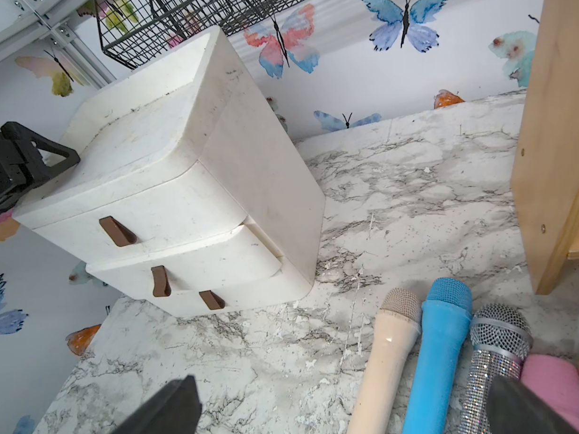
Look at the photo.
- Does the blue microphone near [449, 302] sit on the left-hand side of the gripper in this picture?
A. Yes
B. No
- B.
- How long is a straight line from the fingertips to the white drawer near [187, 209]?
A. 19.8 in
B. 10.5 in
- B.
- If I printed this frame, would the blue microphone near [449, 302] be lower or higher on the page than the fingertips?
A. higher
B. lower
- A.
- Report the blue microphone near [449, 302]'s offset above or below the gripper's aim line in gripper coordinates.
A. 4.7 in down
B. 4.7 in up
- A.
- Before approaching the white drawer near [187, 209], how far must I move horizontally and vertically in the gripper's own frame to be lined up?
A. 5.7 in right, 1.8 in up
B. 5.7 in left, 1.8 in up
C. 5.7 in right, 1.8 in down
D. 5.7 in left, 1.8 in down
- D.
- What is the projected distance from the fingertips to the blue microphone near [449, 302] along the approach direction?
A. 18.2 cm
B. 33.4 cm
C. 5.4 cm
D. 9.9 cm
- A.
